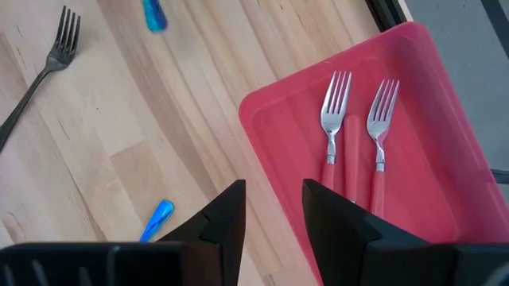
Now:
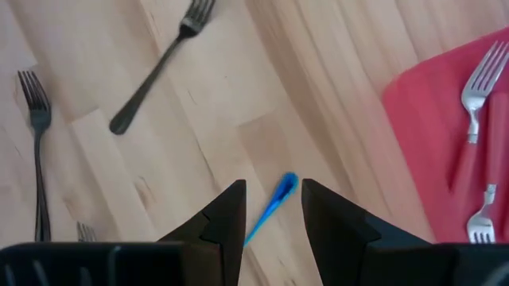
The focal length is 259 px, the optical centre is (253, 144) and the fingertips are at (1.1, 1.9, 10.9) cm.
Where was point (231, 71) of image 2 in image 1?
[101, 103]
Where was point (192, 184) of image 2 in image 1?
[67, 217]
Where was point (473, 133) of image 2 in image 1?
[332, 154]
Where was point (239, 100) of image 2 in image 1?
[111, 130]
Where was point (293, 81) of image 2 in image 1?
[162, 110]
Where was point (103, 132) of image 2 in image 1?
out of view
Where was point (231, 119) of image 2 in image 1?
[103, 149]
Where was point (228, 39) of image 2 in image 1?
[97, 71]
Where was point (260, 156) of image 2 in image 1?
[134, 185]
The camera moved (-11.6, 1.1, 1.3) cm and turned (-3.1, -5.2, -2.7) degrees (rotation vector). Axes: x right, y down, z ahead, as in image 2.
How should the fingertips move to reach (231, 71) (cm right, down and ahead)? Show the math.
Same point in image 1: (101, 103)
Lens distortion: small
Without the rotation = (101, 103) rotated by (3.1, 5.2, 2.7) degrees = (132, 84)
Parallax in x = 132 - 231 = -99 px
Pixels from centre = 132 - 253 = -121 px
Depth = (focal length × move right - pixels from centre × move ahead) / parallax = (259 × (-11.6) - (-121) × 1.3) / (-99) = (-3004.4 - (-157.3)) / (-99) = -2847.1 / (-99) = 28.8 cm
Right of the camera = (x - centre x) × depth / focal length = (231 - 253) × 28.8 / 259 = -2.4 cm
Down from the camera = (y - centre y) × depth / focal length = (71 - 144) × 28.8 / 259 = -8.1 cm
From the fingertips = (right, down, depth) - fingertips = (-2.4, -8.1, 28.8) - (1.1, 1.9, 10.9) = (-3.5, -10.0, 17.9) cm
Would closing now pinch that exact spot? no
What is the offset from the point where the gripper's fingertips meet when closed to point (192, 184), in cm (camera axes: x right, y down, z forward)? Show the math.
Same point in image 1: (67, 217)
Lens distortion: small
Without the rotation = (67, 217) rotated by (3.1, 5.2, 2.7) degrees = (100, 191)
Parallax in x = 100 - 192 = -92 px
Pixels from centre = 100 - 253 = -153 px
Depth = (focal length × move right - pixels from centre × move ahead) / parallax = (259 × (-11.6) - (-153) × 1.3) / (-92) = (-3004.4 - (-198.9)) / (-92) = -2805.5 / (-92) = 30.5 cm
Right of the camera = (x - centre x) × depth / focal length = (192 - 253) × 30.5 / 259 = -7.2 cm
Down from the camera = (y - centre y) × depth / focal length = (184 - 144) × 30.5 / 259 = 4.7 cm
From the fingertips = (right, down, depth) - fingertips = (-7.2, 4.7, 30.5) - (1.1, 1.9, 10.9) = (-8.3, 2.8, 19.6) cm
Would closing now pinch that exact spot? no
